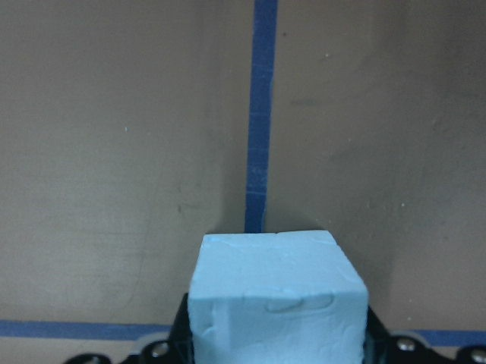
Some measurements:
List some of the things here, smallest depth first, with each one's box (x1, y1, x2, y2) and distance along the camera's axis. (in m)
- blue tape strip: [245, 0, 278, 233], 0.147 m
- blue tape strip: [0, 320, 170, 340], 0.180 m

